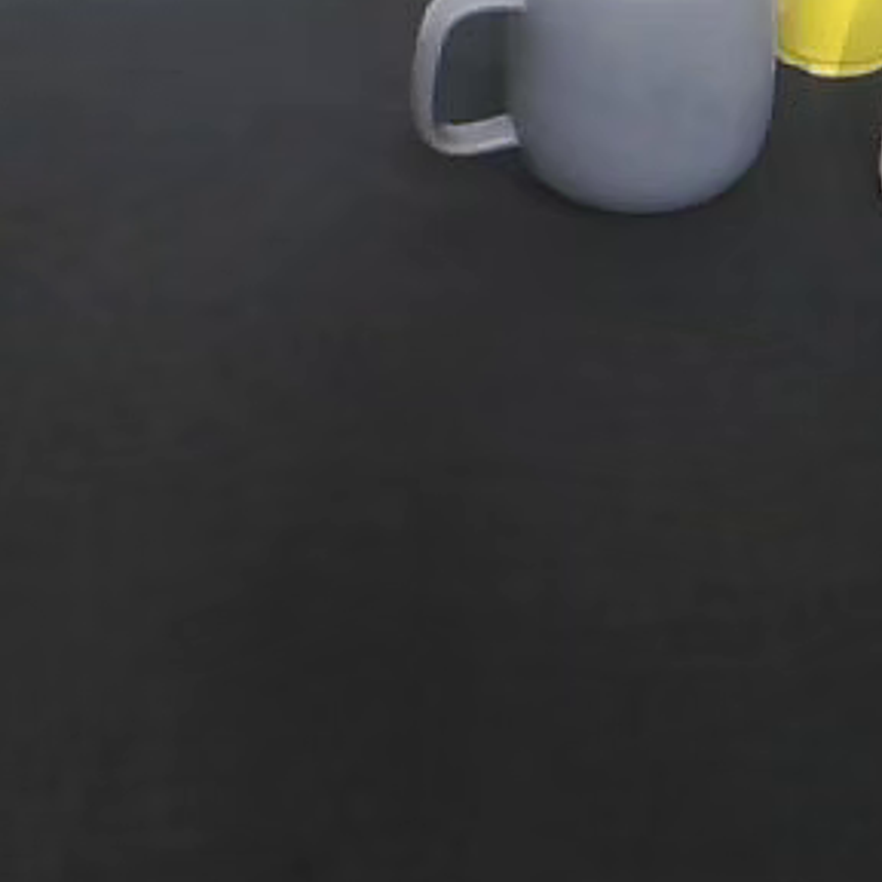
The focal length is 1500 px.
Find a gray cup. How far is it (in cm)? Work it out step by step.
Location: (641, 78)
Edge pixels: (414, 74), (772, 69)
Span in pixels = √((772 - 414)² + (74 - 69)²) = 358 px
Physical span ≈ 11.3 cm
Depth = focal length · physical span / span in pixels = 1500 · 11.3 / 358 = 47.3 cm
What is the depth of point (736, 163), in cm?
48.6
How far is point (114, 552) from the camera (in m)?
0.387
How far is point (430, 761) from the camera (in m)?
0.342
